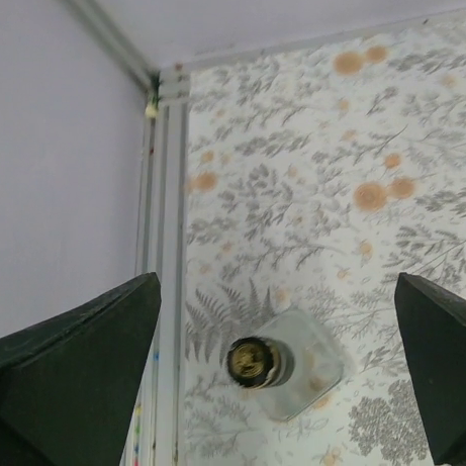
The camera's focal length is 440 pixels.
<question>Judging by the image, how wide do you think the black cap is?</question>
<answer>2.7 centimeters</answer>
